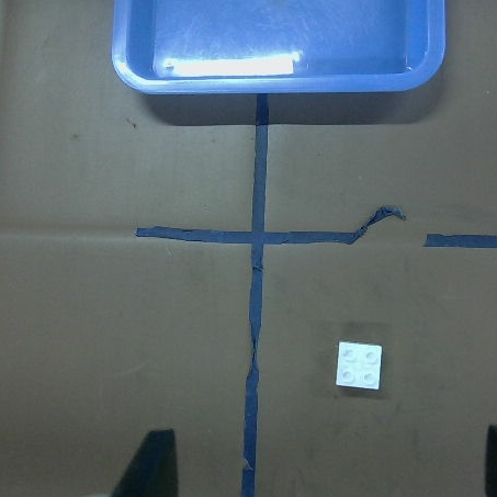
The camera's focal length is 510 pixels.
The side of the gripper that the blue tray located at (180, 43) is on is the left.
To be level with the blue tray located at (180, 43), the gripper must still advance 306 millimeters.
In tool coordinates, the vertical delta from the gripper's pointing axis to the blue tray located at (180, 43) is 210 millimeters up.
